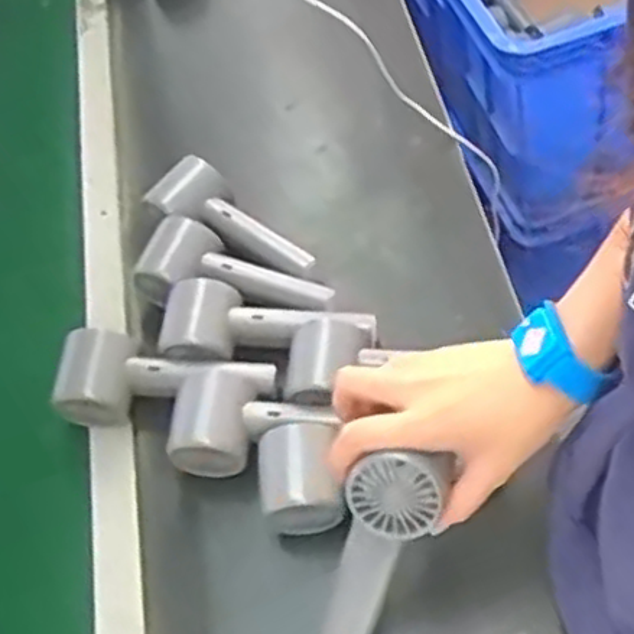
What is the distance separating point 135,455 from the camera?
0.679 meters

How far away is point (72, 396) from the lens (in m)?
0.656

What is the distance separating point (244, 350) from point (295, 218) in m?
0.147

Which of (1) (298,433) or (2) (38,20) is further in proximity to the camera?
(2) (38,20)

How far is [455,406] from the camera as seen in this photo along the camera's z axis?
1.586ft

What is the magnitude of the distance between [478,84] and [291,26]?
298 mm

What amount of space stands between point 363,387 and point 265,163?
364 millimetres

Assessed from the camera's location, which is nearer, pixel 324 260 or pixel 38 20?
pixel 324 260

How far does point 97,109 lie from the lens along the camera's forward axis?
0.897m

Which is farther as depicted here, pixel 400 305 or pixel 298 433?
pixel 400 305

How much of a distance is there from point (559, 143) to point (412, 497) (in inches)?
25.35

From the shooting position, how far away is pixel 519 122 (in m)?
1.018

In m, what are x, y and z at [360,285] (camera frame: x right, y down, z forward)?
(0.034, -0.025, 0.720)

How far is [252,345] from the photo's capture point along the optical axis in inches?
26.66

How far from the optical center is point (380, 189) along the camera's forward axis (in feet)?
2.572

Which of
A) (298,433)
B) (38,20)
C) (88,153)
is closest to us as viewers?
(298,433)

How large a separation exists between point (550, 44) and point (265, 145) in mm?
325

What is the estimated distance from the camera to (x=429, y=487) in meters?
0.494

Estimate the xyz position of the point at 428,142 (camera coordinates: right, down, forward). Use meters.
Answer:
(0.098, -0.154, 0.796)

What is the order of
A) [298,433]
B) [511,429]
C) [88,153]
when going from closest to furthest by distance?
1. [511,429]
2. [298,433]
3. [88,153]

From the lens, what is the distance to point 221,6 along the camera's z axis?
37.89 inches

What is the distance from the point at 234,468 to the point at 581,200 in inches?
24.32

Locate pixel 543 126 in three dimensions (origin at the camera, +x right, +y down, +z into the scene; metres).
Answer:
(0.255, -0.214, 1.008)
